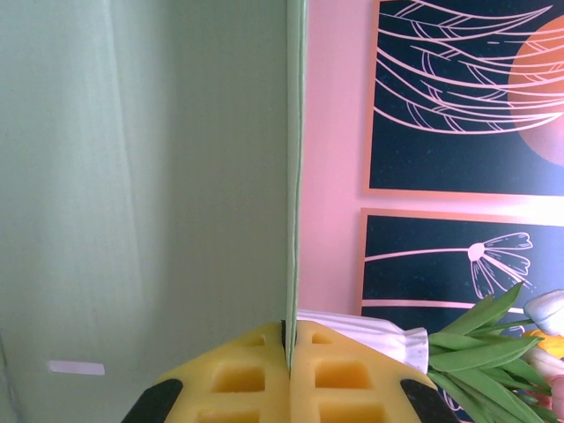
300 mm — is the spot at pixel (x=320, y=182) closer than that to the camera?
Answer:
No.
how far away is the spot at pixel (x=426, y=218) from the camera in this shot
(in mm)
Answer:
545 mm.
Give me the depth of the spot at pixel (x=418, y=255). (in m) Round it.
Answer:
0.55 m.
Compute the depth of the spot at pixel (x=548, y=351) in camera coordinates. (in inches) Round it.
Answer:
14 in.
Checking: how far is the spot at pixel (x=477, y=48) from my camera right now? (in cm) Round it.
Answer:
53 cm.
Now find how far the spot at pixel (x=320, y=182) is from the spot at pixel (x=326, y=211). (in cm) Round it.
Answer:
5 cm.
